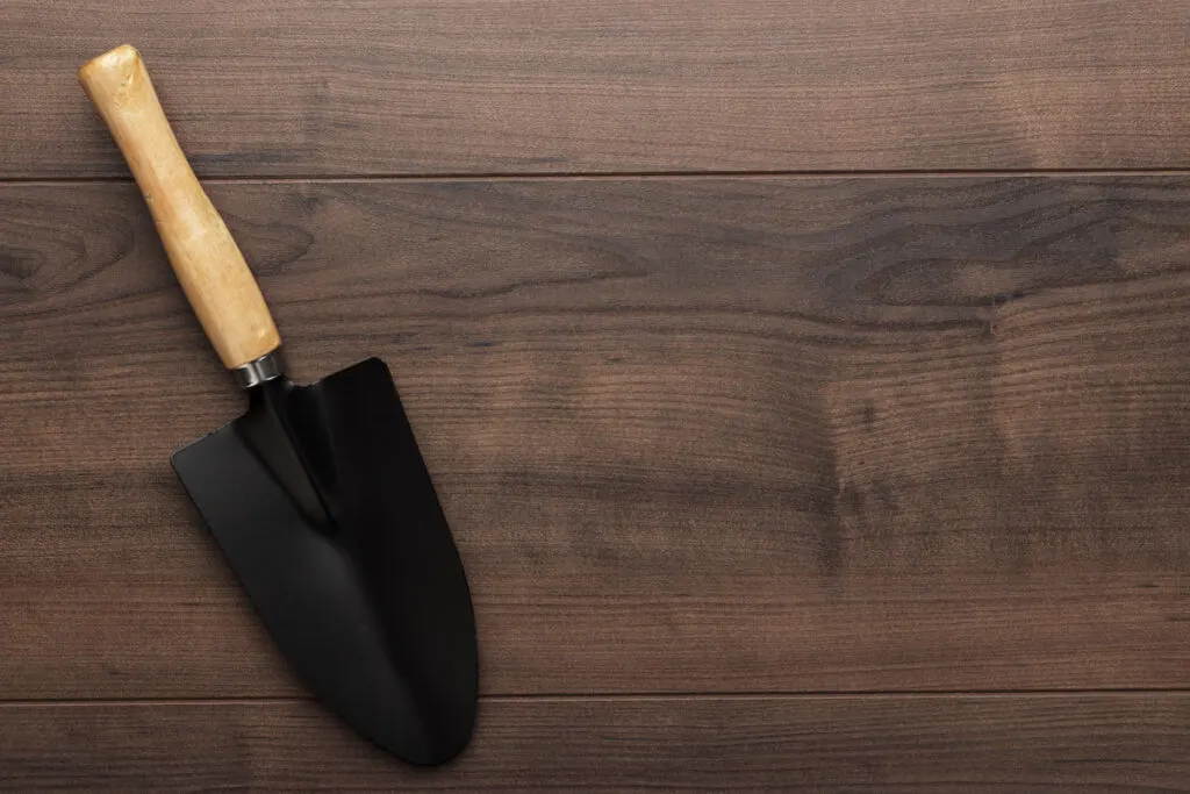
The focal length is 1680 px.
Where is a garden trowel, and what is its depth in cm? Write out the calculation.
Location: (310, 480)
Endpoints: (108, 57), (442, 759)
Size in pixels = √((442 − 108)² + (759 − 57)²) = 777 px
Real size ≈ 29.2 cm
Distance = focal length × real size / size in pixels = 1680 × 29.2 / 777 = 63.1 cm
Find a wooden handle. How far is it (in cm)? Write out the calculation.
Location: (181, 210)
Endpoints: (105, 54), (255, 358)
Size in pixels = √((255 − 105)² + (358 − 54)²) = 339 px
Real size ≈ 12.4 cm
Distance = focal length × real size / size in pixels = 1680 × 12.4 / 339 = 61.5 cm
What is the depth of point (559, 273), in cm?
64.7
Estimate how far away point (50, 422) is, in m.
0.643
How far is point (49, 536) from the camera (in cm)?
64.3
